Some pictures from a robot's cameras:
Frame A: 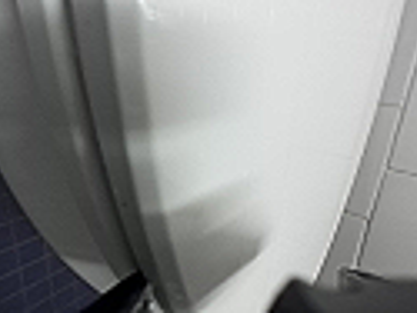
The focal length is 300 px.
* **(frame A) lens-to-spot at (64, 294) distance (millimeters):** 651
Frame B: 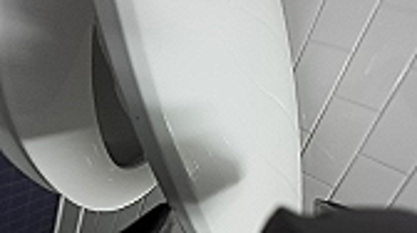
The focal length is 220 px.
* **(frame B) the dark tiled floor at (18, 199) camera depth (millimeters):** 696
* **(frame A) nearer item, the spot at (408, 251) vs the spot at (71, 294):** spot at (408, 251)
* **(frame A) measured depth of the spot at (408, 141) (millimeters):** 414
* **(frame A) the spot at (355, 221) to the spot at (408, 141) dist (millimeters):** 139
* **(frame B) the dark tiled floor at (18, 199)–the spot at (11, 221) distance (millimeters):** 81
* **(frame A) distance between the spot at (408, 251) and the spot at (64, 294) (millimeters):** 669
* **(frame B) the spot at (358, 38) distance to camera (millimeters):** 344
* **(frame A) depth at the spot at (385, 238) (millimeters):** 443
